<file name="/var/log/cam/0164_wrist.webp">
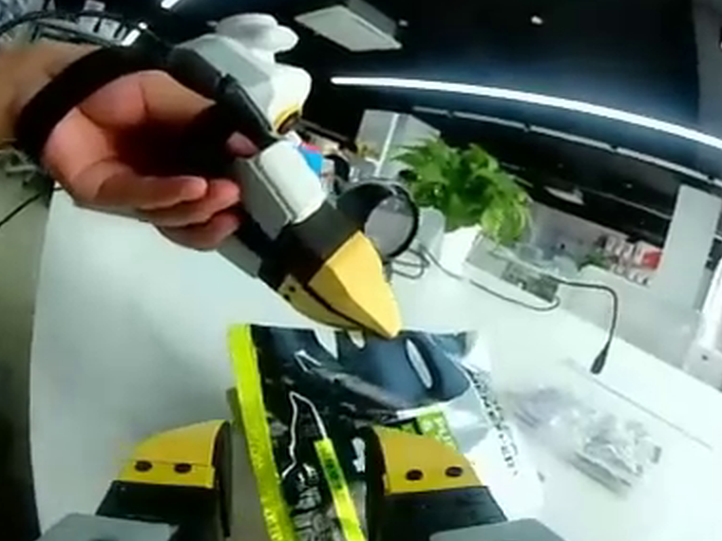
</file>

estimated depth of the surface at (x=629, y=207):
441.5 cm
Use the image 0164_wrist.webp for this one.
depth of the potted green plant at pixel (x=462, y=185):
90.6 cm
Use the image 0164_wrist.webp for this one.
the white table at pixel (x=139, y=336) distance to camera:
21.2 cm
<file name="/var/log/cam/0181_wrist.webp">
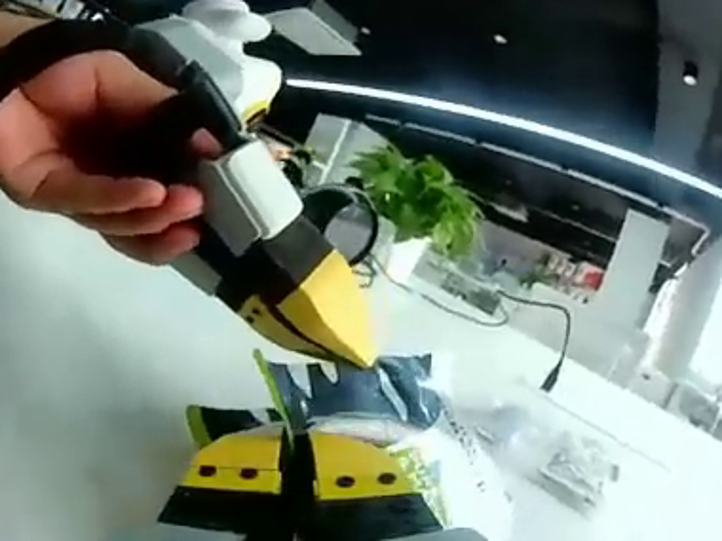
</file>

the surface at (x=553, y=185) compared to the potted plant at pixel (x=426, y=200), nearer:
The potted plant at pixel (x=426, y=200)
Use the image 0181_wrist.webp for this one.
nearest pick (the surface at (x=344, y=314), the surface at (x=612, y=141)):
The surface at (x=344, y=314)
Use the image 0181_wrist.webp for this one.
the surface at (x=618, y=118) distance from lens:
296.1 cm
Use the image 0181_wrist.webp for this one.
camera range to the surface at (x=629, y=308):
443.1 cm
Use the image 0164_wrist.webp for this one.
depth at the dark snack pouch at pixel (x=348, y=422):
14.1 cm
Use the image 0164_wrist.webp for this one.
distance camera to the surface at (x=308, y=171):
16.1 cm
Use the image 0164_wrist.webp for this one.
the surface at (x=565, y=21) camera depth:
245.6 cm
